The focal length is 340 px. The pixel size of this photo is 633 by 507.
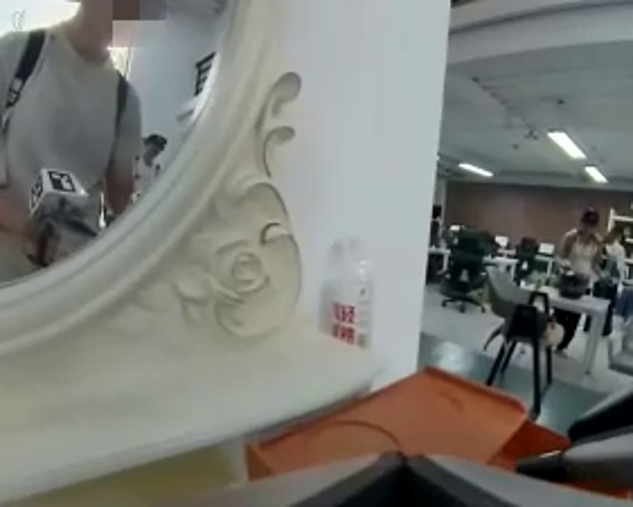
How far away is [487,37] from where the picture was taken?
2.274m

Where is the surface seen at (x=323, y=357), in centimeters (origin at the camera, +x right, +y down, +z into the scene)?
(0.5, 12.2, 39.4)

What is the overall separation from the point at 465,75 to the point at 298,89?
3256 mm

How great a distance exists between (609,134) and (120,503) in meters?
5.040

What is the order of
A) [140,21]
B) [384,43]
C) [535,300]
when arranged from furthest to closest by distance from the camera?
[535,300] → [384,43] → [140,21]

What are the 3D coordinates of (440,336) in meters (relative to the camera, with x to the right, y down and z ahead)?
(1.160, 0.797, 3.013)

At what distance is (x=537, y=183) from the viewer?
4309mm

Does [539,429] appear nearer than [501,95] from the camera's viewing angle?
Yes

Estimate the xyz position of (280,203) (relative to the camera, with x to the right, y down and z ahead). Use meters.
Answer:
(-0.042, -0.058, 0.404)

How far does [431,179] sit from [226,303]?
0.476m

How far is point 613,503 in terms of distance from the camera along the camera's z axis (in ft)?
0.148

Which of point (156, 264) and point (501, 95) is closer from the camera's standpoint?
point (156, 264)

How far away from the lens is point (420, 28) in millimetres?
562

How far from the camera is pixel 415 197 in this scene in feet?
2.056

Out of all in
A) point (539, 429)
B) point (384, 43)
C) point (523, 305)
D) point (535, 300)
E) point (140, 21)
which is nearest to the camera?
point (539, 429)

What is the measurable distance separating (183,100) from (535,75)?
11.343 ft

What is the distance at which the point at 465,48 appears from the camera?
2449mm

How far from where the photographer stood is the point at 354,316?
1.578ft

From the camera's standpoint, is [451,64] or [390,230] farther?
[451,64]

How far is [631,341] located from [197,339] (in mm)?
3139

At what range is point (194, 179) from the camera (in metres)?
0.331

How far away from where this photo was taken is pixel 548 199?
427.7 cm

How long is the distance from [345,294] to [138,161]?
30.7 centimetres
